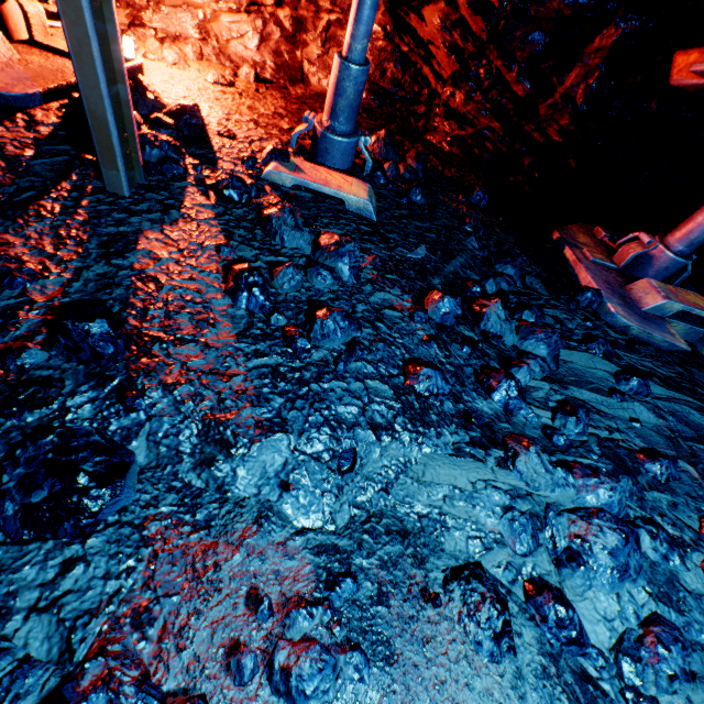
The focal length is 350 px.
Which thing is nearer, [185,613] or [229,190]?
[185,613]

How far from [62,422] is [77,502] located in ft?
0.98

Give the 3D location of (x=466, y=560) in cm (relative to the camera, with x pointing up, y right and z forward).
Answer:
(-80, 44, 134)

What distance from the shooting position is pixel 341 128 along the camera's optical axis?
9.01 feet

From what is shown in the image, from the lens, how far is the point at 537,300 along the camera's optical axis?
285 centimetres

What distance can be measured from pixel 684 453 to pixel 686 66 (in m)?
3.05

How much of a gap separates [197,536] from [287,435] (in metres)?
0.43

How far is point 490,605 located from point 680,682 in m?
0.75

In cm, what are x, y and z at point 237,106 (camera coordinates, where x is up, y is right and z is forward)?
(231, -108, 330)

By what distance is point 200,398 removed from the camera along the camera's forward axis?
1338 millimetres

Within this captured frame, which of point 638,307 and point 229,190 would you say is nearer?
point 229,190

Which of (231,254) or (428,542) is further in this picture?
(231,254)

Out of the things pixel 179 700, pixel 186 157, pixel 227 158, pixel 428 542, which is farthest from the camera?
pixel 227 158

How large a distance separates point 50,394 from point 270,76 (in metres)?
4.63

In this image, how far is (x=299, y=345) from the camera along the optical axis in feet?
5.23

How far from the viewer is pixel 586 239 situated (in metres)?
3.94

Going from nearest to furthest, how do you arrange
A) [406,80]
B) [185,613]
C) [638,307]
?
1. [185,613]
2. [638,307]
3. [406,80]

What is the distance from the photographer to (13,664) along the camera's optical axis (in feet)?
2.63

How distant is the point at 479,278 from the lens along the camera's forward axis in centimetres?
278

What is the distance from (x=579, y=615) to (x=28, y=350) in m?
2.24

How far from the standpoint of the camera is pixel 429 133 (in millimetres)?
4527

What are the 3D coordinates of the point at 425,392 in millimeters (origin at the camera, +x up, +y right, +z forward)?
(-192, 349, 1682)

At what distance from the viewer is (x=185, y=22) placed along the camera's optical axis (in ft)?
12.8
